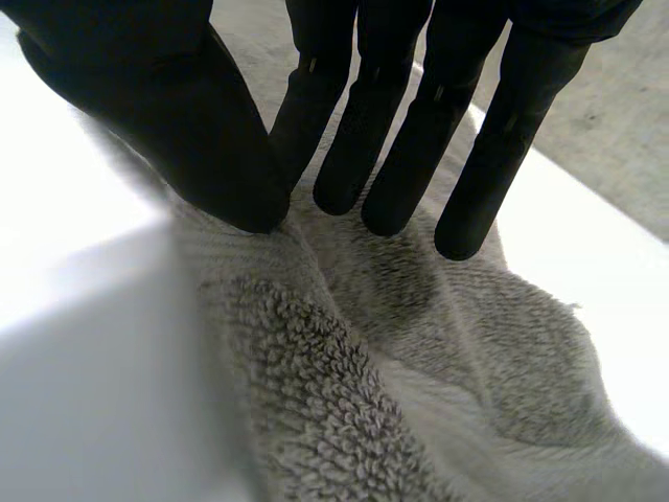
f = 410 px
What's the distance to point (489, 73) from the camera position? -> 0.658m
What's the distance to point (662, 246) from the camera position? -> 0.567m
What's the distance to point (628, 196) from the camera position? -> 0.605m
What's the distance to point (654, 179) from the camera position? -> 0.584m
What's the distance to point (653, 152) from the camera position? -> 0.576m
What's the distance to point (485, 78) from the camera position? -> 0.663m
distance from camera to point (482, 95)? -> 0.673m
